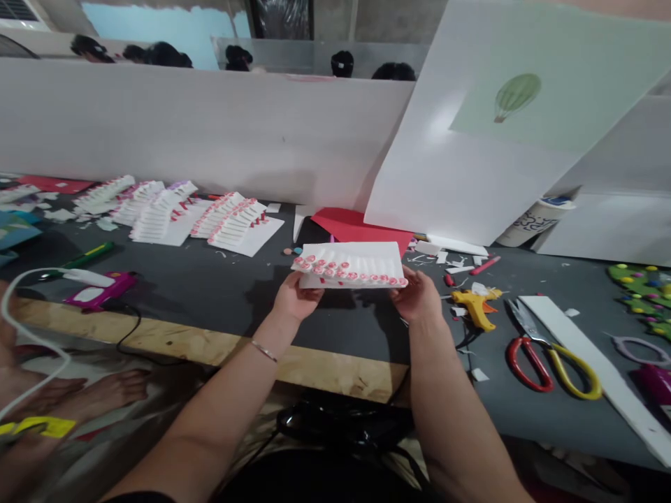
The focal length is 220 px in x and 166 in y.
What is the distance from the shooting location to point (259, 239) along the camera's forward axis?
58.7 cm

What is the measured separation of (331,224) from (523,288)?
20.16 inches

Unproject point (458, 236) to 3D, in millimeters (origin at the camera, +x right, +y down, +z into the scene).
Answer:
(338, -55, 620)

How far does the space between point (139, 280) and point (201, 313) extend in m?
0.195

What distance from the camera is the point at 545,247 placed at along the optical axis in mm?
625

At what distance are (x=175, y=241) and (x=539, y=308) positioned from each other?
87.8 cm

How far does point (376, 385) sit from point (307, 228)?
1.607 feet

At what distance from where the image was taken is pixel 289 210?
2.352ft

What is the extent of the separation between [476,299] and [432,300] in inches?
5.99

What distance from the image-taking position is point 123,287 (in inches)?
17.18

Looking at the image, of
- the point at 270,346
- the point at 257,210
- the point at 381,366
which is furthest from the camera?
the point at 257,210

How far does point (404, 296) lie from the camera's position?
1.384 ft

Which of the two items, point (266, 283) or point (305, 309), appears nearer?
point (305, 309)

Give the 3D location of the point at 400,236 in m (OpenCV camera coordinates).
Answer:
(0.180, -0.055, 0.622)

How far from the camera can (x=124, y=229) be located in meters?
0.599

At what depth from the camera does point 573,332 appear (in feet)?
1.445

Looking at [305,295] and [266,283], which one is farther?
[266,283]

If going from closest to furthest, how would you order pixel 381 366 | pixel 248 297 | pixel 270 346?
pixel 270 346 < pixel 381 366 < pixel 248 297

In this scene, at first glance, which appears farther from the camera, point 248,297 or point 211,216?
point 211,216

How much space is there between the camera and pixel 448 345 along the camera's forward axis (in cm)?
33.6

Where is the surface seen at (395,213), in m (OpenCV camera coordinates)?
(0.159, -0.137, 0.600)

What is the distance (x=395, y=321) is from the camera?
1.399 feet

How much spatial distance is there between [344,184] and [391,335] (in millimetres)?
535
